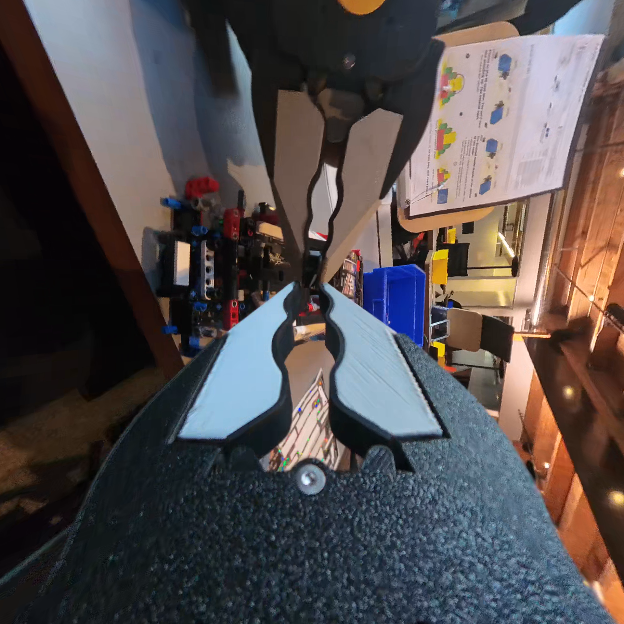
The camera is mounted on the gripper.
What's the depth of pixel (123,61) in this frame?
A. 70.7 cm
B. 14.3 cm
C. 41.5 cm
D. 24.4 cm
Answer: B.
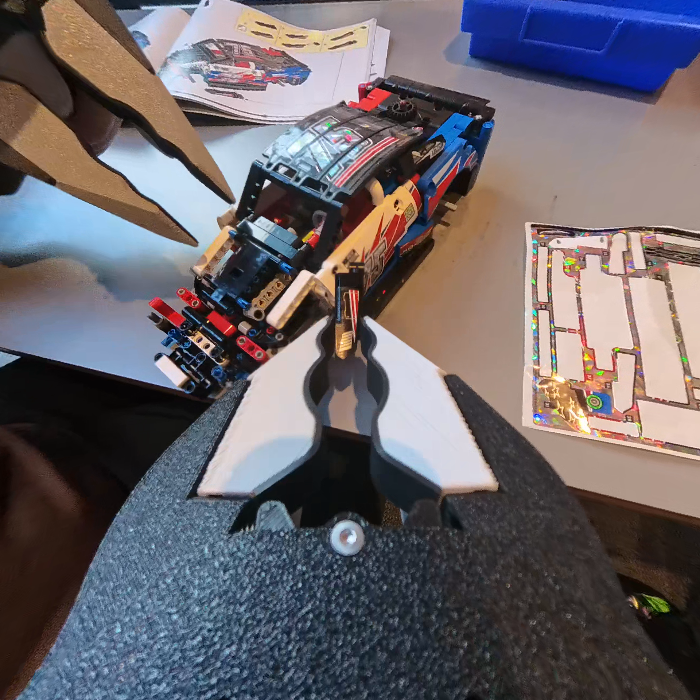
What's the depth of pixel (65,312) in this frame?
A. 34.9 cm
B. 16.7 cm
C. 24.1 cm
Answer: C.
